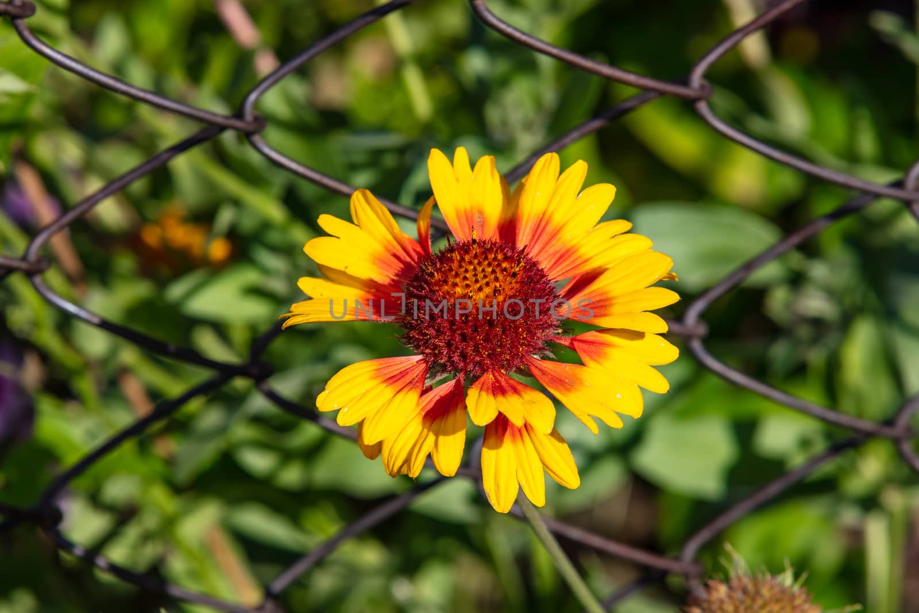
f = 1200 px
[INFO] camera range to the yellow petal at (588, 390): 192 mm
[INFO] straight-line distance the yellow and red flower at (491, 321) to the yellow petal at (588, 390): 22 mm
[INFO] depth of the yellow and red flower: 204 mm
[INFO] the flower disk florets camera range: 203 mm
